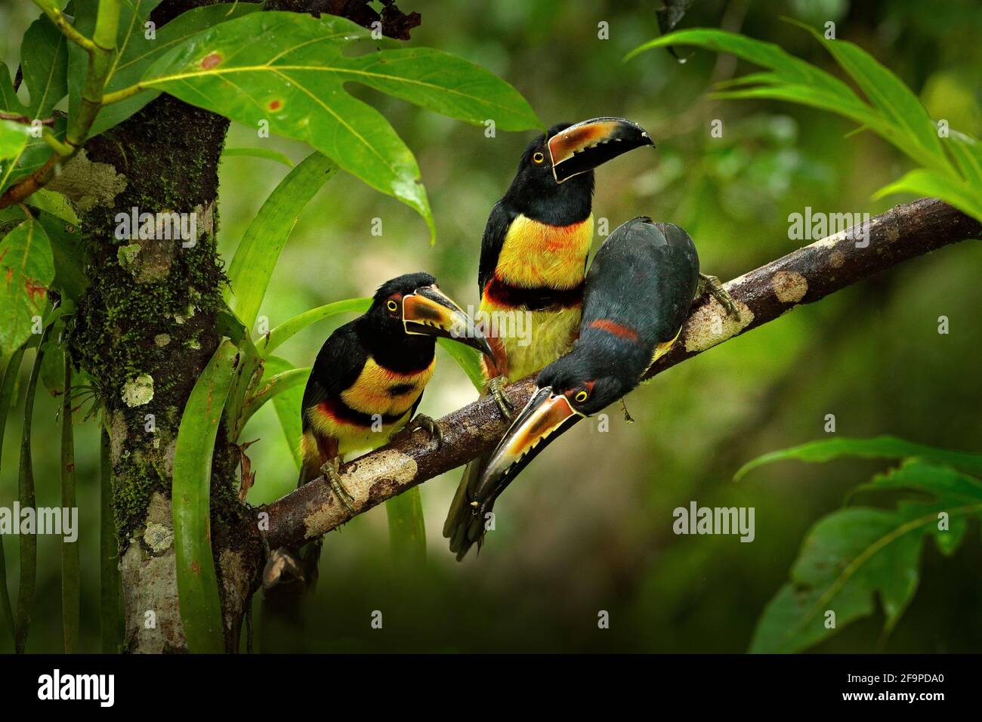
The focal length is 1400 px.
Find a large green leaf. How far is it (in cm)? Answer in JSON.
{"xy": [318, 97], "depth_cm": 83.0}
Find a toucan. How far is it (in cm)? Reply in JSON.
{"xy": [540, 255], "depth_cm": 105.9}
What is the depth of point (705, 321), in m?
0.996
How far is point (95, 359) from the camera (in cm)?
93.8
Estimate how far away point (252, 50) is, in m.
0.840
